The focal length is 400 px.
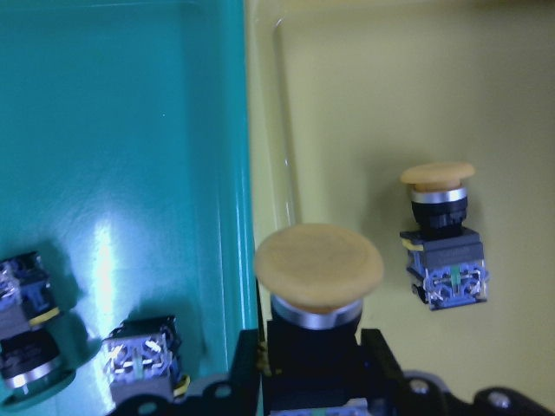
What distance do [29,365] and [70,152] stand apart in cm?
11.6

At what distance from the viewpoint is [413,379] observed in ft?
0.377

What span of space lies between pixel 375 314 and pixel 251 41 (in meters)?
0.175

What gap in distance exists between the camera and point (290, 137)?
9.21 inches

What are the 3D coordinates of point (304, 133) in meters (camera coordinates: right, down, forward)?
(0.013, -0.042, 0.234)

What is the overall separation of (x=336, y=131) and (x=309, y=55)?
0.046 m

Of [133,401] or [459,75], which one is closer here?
[133,401]

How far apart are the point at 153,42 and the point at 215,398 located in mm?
192

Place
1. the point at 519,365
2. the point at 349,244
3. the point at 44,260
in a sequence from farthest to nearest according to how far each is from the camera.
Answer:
the point at 519,365
the point at 44,260
the point at 349,244

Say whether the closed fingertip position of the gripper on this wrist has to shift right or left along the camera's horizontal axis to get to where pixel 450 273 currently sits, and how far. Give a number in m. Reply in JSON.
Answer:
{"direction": "right", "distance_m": 0.081}

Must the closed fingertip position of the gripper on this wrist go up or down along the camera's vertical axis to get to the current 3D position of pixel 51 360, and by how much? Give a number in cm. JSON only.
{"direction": "down", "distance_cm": 2.4}

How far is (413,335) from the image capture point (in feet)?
0.821

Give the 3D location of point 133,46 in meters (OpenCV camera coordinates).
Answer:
(-0.084, -0.089, 0.224)

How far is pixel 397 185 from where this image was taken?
241 mm

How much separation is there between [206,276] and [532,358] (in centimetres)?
21.3

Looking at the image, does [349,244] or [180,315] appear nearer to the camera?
[349,244]

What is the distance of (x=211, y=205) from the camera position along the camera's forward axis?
23.3 cm

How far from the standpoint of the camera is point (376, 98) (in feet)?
0.771

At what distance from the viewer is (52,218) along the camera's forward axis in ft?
0.755

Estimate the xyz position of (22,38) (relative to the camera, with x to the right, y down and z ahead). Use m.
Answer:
(-0.145, -0.093, 0.221)

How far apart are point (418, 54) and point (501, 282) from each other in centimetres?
14.9

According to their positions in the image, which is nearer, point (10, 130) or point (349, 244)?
point (349, 244)

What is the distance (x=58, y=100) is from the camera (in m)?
0.225

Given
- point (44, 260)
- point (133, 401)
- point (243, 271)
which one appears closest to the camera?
point (133, 401)

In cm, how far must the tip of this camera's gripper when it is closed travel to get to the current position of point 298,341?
3.4

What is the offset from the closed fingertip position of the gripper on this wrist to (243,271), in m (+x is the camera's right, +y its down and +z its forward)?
(-0.032, -0.025, 0.052)

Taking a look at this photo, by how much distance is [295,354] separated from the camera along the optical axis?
132 mm
